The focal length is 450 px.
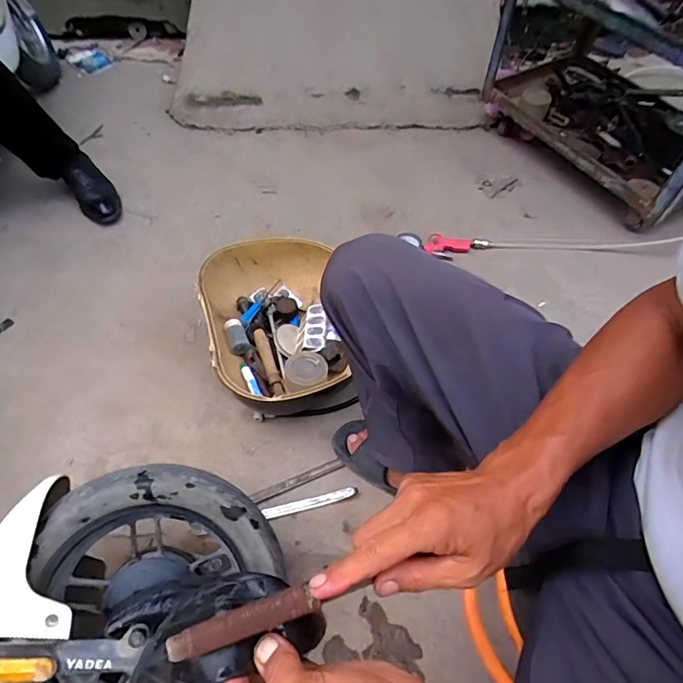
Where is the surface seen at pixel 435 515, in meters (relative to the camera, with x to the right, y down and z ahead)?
(0.065, 0.121, 0.315)

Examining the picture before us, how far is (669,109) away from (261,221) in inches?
44.26

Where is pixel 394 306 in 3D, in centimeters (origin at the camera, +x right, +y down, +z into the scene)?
(5.7, -3.8, 49.1)

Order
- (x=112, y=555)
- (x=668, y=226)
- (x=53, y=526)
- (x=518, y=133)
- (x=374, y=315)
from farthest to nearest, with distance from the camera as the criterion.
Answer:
(x=518, y=133) → (x=668, y=226) → (x=112, y=555) → (x=53, y=526) → (x=374, y=315)

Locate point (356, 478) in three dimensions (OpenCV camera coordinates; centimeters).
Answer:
(2.8, 25.1, 83.1)

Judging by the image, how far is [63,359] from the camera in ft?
3.212

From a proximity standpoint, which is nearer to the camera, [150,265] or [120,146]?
[150,265]

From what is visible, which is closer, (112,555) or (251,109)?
(112,555)

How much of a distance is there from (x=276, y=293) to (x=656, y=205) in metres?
0.893

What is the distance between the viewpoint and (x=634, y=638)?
0.382 metres

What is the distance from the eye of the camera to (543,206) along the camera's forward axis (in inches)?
48.29

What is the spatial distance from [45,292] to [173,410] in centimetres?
46.4

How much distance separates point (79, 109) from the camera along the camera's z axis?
151.2 cm

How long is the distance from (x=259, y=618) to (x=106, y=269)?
1.018 metres

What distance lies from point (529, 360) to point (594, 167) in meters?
0.913

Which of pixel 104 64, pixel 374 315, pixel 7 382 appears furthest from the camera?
pixel 104 64

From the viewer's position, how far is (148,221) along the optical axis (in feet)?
3.991

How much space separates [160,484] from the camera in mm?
598

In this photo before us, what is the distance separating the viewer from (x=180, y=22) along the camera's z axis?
167.6 centimetres

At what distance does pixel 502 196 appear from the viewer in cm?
127.9

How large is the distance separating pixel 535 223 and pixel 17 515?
4.085 feet

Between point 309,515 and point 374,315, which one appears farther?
point 309,515

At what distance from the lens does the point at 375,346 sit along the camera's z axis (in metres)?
0.503
